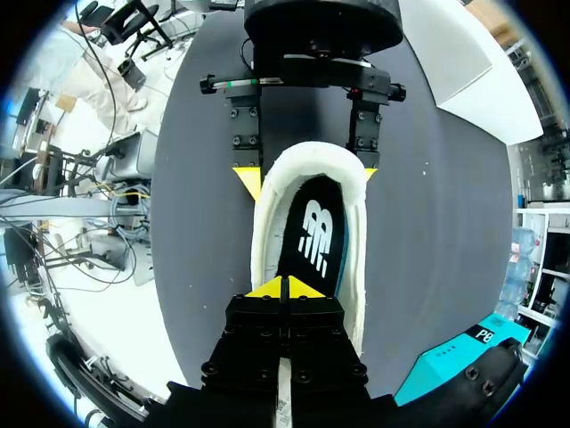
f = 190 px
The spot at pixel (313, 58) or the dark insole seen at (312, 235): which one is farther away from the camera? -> the dark insole seen at (312, 235)
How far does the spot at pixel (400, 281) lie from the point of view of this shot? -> 19 cm
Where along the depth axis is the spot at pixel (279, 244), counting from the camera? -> 16 cm
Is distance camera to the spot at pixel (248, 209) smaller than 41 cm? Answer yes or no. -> yes
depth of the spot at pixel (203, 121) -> 20 cm
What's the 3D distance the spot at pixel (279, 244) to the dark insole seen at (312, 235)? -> 3 cm
